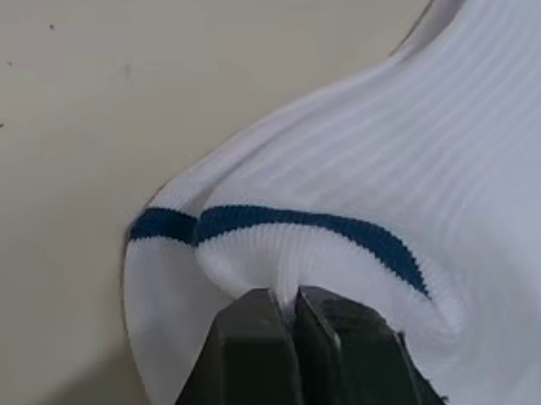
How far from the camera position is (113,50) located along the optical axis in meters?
0.155

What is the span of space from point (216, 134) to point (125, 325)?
5.0 cm

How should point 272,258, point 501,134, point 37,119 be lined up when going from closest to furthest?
point 272,258 < point 37,119 < point 501,134

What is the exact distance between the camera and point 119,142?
0.142 m

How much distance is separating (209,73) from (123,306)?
6.2 centimetres

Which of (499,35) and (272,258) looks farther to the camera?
(499,35)

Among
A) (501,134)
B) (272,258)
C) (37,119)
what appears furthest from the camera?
(501,134)

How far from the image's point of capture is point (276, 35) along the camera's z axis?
187 mm

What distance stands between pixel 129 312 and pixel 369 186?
5.7 cm

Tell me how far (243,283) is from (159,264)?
0.025 metres

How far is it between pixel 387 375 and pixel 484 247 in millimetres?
99

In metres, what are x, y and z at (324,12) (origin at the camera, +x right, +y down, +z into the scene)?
(0.014, -0.050, 0.204)

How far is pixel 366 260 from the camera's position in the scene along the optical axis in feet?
0.355

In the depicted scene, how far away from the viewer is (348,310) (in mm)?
85

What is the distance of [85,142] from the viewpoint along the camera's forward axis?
0.453 feet

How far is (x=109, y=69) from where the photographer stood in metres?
0.151

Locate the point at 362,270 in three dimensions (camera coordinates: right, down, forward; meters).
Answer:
(0.013, 0.010, 0.108)

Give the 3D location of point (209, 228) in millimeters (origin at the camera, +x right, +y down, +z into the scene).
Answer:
(-9, 4, 114)

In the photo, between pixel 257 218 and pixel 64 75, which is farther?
pixel 64 75

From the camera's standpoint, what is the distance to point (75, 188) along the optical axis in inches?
5.17

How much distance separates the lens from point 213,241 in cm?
11.2

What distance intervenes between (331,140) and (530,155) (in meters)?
0.061

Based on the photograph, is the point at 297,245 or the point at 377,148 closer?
the point at 297,245
